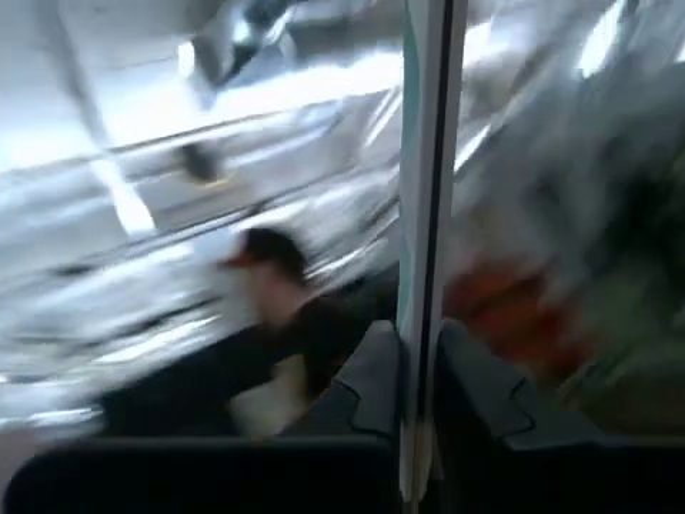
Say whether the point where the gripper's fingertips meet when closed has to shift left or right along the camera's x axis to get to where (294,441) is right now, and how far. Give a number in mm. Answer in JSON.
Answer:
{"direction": "left", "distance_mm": 23}

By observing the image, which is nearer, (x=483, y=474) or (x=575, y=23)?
(x=483, y=474)

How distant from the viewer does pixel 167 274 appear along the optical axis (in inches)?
131.16

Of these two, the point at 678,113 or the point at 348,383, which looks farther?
the point at 678,113

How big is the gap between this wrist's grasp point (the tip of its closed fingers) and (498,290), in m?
3.393

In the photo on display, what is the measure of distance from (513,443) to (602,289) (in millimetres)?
3846

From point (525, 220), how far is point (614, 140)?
87.6 centimetres

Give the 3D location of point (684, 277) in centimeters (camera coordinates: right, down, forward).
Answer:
(250.3, 15.2, 316.5)

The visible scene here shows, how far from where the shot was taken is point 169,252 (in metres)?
3.269

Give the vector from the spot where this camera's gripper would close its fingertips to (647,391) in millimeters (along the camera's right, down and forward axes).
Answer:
(1815, 793, 2506)

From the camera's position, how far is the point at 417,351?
0.294ft

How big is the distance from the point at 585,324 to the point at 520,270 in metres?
0.636

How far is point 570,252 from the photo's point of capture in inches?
134.98

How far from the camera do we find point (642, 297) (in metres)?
3.252

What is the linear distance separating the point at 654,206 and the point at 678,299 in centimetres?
70.5

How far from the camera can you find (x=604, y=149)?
10.940 feet

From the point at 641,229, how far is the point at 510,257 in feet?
3.296

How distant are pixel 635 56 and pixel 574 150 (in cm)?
77.0

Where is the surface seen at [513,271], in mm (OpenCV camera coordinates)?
(1273, 112, 3352)

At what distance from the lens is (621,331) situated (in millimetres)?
3296

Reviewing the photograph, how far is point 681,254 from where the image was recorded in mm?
3174

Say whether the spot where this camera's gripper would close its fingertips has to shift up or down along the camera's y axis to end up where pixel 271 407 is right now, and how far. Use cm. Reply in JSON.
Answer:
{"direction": "down", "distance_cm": 77.8}

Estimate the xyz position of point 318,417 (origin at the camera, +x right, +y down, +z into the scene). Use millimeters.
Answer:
(-3, 21, 61)

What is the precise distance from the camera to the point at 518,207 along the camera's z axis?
11.493ft

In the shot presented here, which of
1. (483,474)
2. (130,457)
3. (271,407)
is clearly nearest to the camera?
(130,457)

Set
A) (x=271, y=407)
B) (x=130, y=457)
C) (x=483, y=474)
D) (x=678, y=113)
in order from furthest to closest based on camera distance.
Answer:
(x=678, y=113)
(x=271, y=407)
(x=483, y=474)
(x=130, y=457)

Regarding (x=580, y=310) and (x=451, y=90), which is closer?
(x=451, y=90)
